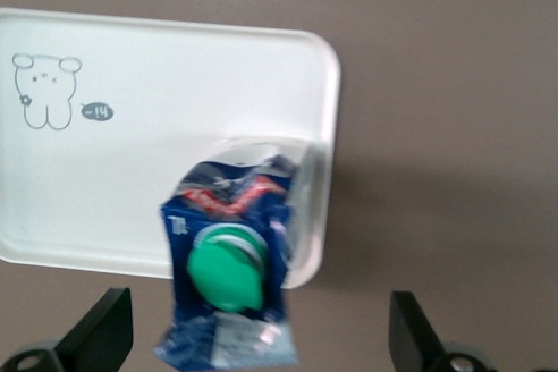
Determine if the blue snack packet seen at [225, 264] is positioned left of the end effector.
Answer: yes
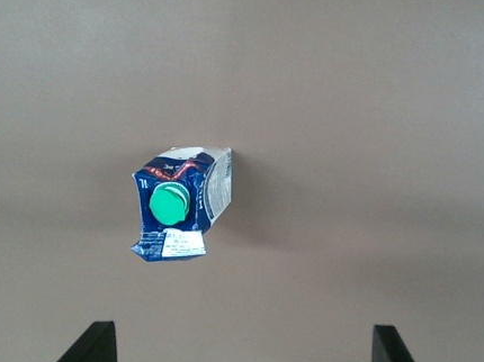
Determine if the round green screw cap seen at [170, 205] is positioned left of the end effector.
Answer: yes
